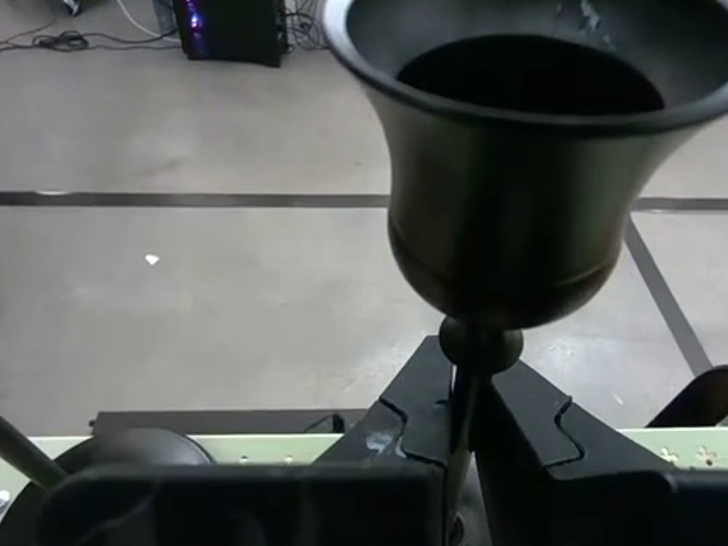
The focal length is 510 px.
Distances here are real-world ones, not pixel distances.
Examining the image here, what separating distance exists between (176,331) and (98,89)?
4.737ft

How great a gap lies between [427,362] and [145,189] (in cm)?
197.3

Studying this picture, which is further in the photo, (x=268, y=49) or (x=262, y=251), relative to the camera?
(x=268, y=49)

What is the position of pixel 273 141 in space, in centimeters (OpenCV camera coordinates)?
(-36.2, -53.4, 209.1)

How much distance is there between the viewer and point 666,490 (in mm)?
33

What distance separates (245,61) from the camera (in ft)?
8.257

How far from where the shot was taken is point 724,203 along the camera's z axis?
187.7cm

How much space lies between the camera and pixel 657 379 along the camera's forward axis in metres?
1.349

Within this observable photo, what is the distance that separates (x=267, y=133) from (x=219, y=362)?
1096mm

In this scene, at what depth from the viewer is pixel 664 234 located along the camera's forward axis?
5.745 ft

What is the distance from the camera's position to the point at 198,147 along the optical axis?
2046mm

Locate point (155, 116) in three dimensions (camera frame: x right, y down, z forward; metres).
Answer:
(-0.868, -0.655, 2.190)

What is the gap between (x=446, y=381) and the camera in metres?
0.081

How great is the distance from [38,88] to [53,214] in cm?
89.2

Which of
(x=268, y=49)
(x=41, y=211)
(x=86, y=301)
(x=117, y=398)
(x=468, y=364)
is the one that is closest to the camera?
(x=468, y=364)

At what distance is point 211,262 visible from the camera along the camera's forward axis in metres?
1.635

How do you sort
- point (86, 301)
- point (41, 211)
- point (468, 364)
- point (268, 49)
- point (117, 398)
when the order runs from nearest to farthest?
1. point (468, 364)
2. point (117, 398)
3. point (86, 301)
4. point (41, 211)
5. point (268, 49)

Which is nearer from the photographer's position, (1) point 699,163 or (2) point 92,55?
(1) point 699,163

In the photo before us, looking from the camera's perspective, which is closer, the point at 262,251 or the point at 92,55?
the point at 262,251

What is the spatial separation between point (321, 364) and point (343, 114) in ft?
4.137

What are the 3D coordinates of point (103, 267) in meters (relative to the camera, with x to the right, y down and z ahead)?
(-0.798, -0.016, 1.621)

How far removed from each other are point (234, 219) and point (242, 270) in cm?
24.7

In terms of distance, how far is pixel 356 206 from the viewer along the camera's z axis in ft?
5.986
